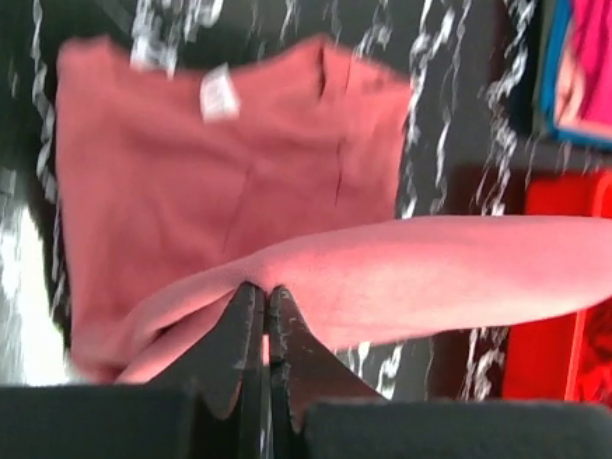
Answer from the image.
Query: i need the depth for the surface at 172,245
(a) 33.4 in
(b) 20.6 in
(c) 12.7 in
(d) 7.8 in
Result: (c)
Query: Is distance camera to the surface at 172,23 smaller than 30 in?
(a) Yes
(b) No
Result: (a)
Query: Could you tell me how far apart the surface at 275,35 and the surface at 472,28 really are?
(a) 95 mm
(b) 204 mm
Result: (b)
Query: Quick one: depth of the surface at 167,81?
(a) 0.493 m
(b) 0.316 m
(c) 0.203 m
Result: (b)
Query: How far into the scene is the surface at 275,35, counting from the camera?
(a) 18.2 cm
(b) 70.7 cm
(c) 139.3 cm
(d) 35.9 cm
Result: (d)
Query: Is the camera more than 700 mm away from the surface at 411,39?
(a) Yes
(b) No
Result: (b)
